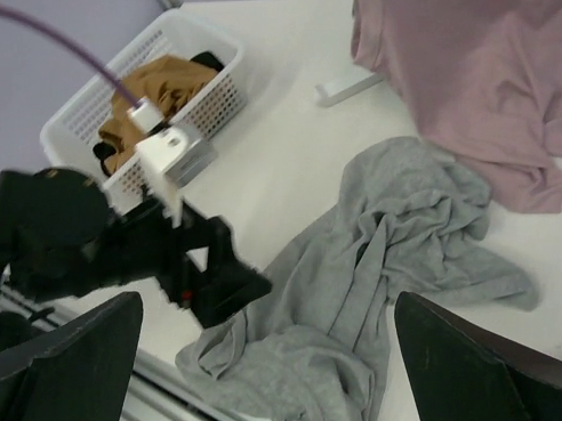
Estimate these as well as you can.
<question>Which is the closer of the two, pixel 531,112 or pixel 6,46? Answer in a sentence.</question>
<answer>I'd say pixel 531,112.</answer>
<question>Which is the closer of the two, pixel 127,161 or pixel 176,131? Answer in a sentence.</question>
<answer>I'd say pixel 176,131.</answer>
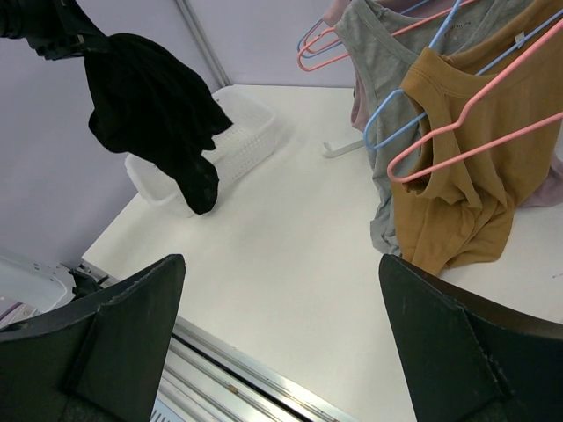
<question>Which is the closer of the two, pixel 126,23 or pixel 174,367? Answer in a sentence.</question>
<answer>I'd say pixel 174,367.</answer>
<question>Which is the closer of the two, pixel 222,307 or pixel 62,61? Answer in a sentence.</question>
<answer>I'd say pixel 222,307.</answer>
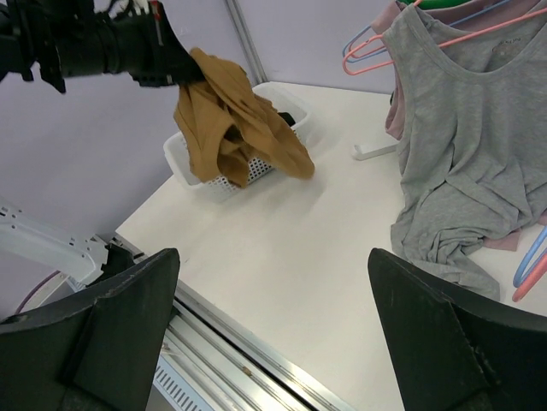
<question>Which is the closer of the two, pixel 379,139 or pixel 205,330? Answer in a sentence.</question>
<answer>I'd say pixel 205,330.</answer>
